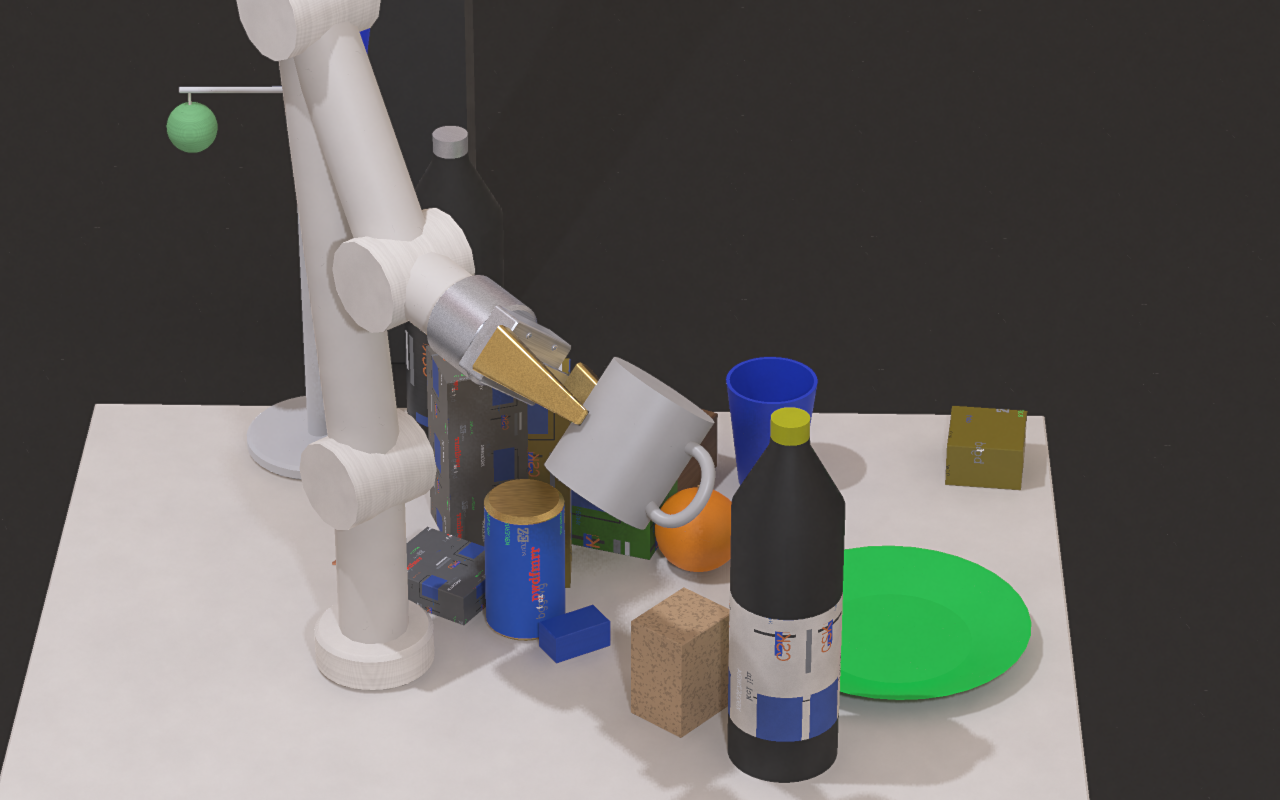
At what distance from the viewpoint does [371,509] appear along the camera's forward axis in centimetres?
330.7

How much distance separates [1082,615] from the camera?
184.19 inches

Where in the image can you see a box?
(446, 575)

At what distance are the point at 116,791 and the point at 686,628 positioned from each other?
0.467 meters

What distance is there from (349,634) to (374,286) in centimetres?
35.8

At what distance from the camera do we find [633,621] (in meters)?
3.322

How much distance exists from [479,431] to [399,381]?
63.08 inches

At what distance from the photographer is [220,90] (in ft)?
11.550

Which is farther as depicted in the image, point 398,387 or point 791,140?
point 791,140

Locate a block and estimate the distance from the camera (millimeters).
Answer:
(574,634), 3424 millimeters

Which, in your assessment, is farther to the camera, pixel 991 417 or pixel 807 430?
pixel 991 417

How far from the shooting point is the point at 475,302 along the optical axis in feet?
10.245

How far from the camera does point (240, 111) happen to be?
18.780 ft

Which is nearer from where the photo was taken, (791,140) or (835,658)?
(835,658)

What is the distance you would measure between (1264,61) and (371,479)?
2.839 meters

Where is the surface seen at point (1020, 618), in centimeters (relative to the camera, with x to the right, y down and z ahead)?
(31.5, 18.1, 345.3)

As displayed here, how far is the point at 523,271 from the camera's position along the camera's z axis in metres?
5.345

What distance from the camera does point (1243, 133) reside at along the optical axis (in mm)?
5675

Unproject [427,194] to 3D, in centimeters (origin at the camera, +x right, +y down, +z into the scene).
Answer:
(-18.2, -17.6, 356.9)
